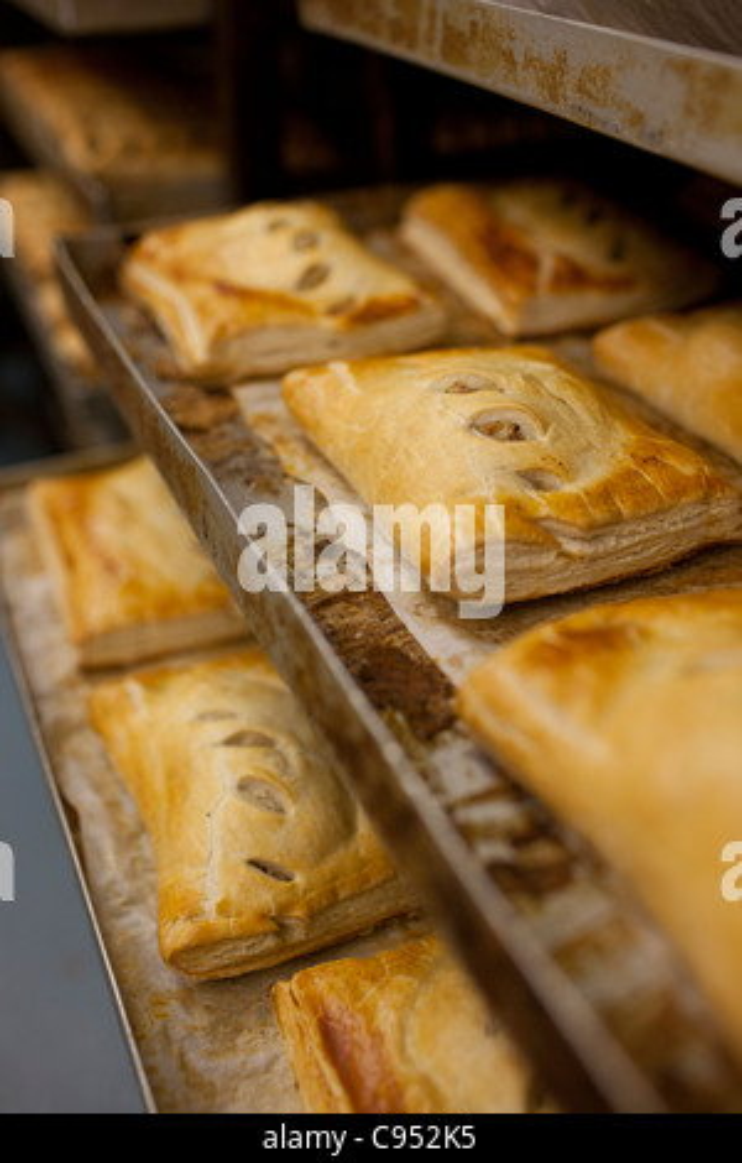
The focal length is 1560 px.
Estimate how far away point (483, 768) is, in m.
0.414
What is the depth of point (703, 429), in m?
0.530
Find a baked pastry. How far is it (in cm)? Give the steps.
Pixel: (241, 817)
Endpoints: (162, 671), (312, 948)
Size in pixels = √((312 - 162)² + (948 - 671)²) = 315 px
Real size ≈ 10.5 cm
Depth = focal length · real size / size in pixels = 1560 · 10.5 / 315 = 52.0 cm
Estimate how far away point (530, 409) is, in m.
0.487
